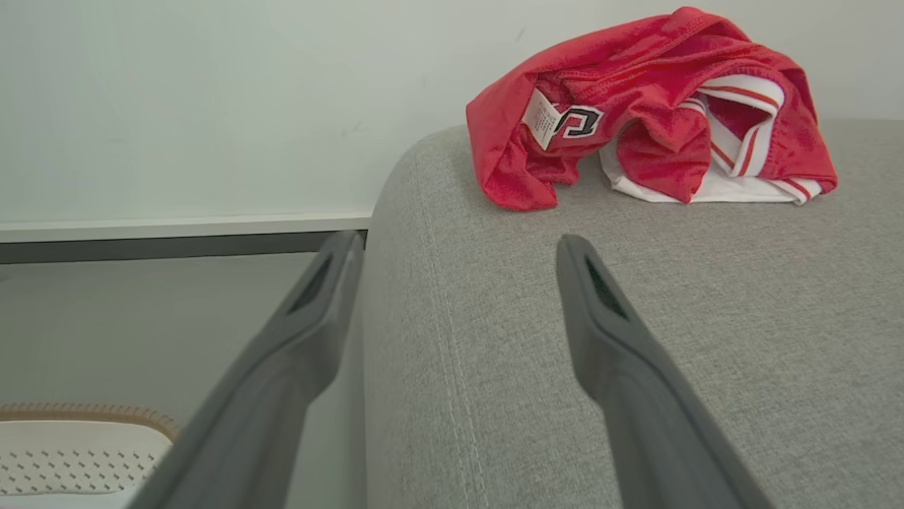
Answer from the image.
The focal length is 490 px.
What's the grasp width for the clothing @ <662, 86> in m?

0.111 meters.

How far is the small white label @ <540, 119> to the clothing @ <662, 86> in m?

0.072 meters.

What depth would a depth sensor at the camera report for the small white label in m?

0.300 meters.

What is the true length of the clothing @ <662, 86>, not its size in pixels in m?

0.215 meters.

